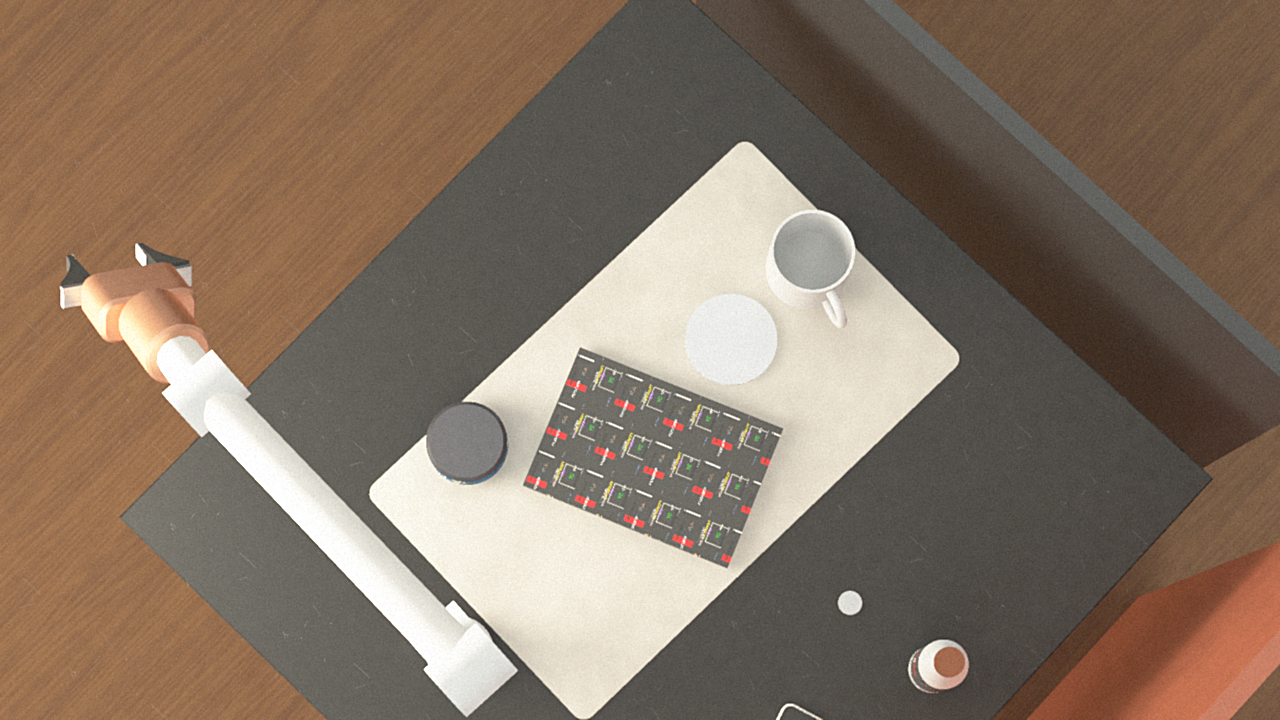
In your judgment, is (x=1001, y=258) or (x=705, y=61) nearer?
(x=705, y=61)

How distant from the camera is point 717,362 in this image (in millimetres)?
2830

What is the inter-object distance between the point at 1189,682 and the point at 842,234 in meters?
0.582

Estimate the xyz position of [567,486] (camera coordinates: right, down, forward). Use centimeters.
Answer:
(-7.6, 13.2, 280.0)

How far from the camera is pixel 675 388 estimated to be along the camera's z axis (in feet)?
9.244

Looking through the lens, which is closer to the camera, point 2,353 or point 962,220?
point 962,220

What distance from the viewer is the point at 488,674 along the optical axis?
219.8 centimetres

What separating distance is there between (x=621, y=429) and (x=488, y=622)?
0.803 ft

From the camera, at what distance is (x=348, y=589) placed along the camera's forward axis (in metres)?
2.792

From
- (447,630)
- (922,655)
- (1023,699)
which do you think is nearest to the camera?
(447,630)

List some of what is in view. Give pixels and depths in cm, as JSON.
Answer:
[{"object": "bottle", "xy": [938, 666], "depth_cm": 263.1}, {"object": "book", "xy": [653, 457], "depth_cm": 280.6}]

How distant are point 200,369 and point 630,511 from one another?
61.0 centimetres

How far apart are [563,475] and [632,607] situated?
156mm

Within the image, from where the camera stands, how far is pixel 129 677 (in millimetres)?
3607

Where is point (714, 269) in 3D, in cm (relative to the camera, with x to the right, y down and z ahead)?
(7.9, -9.6, 285.0)

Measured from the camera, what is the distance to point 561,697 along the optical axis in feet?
9.104

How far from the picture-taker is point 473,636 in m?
2.205

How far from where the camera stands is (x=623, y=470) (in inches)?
110.36
